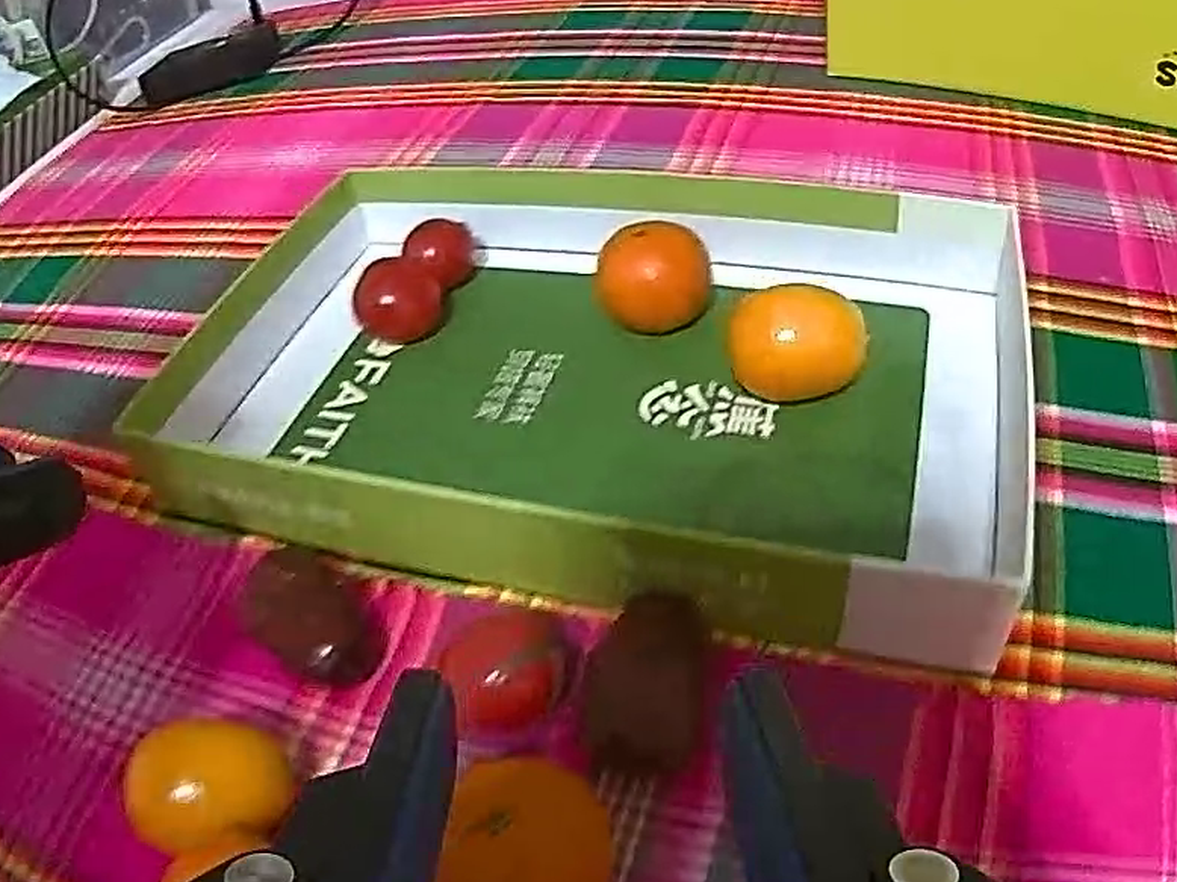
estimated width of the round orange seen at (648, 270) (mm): 36
